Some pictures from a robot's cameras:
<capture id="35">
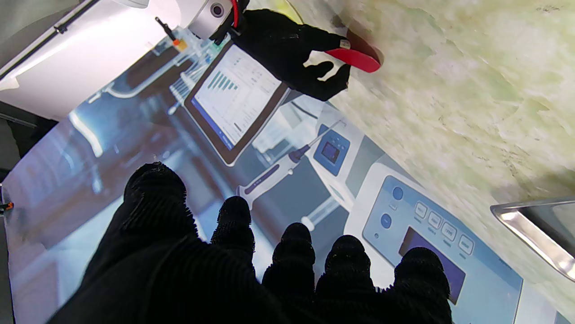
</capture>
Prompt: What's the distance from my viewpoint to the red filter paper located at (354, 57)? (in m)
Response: Its depth is about 0.313 m.

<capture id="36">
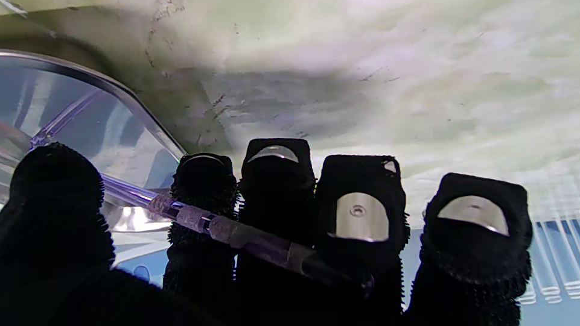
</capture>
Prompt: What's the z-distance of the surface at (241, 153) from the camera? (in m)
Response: Its depth is about 0.166 m.

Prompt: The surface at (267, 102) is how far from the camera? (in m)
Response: It's 0.124 m away.

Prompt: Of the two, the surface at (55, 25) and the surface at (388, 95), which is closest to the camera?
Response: The closer one is the surface at (55, 25).

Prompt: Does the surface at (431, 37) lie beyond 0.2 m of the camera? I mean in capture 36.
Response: no

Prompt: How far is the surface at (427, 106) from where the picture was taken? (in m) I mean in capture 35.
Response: The depth is 0.306 m.

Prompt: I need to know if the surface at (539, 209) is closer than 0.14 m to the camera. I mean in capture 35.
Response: no

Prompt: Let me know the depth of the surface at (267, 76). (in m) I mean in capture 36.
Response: Around 0.109 m.

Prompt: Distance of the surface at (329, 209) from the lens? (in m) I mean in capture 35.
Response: Maybe 0.642 m.

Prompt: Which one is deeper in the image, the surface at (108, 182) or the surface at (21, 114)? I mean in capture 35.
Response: Farther: the surface at (21, 114)

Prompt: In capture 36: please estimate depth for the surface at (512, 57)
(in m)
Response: 0.107 m.

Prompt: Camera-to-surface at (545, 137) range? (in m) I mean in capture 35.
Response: Maybe 0.196 m.

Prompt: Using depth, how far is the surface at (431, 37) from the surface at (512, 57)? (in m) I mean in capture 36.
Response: ~0.032 m

